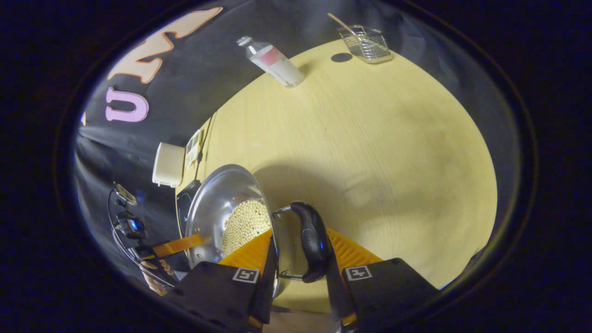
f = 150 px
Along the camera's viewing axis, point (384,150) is 0.19 m out.
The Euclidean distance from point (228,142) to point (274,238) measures 0.38 m.
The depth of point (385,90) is 0.20 m.
